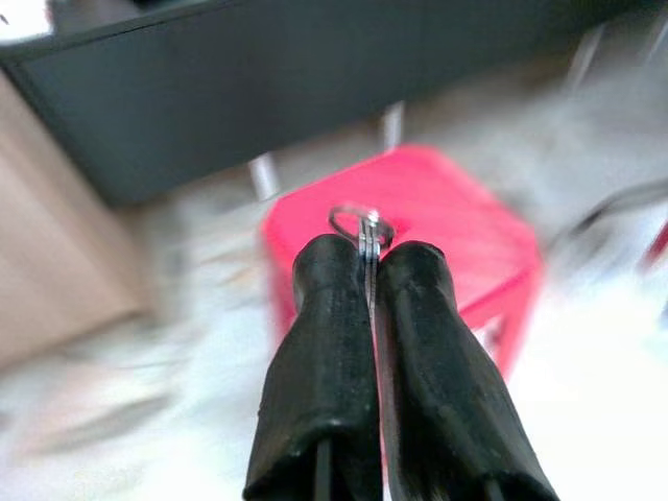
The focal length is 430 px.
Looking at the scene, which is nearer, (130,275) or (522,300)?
(522,300)

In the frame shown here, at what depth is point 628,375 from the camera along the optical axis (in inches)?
32.83

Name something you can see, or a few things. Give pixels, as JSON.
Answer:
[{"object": "keys", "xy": [363, 222]}]

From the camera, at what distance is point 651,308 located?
0.910 meters

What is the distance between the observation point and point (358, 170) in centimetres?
63.1

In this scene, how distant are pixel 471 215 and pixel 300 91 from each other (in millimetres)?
534

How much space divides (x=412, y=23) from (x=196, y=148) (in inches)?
21.44

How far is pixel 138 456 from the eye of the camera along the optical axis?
833mm

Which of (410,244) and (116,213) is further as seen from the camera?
(116,213)

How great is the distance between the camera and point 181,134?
85.8cm

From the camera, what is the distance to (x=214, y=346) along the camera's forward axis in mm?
965

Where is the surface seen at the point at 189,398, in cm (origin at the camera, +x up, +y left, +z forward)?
(-31.2, 31.9, 89.4)

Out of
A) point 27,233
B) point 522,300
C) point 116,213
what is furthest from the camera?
point 116,213

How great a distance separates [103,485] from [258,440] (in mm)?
960

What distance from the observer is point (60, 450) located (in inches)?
33.91

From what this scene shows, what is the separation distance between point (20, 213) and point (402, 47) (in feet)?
2.654

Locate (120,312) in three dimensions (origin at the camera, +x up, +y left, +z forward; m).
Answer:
(-0.124, 0.446, 0.854)

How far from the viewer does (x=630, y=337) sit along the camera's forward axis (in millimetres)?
878
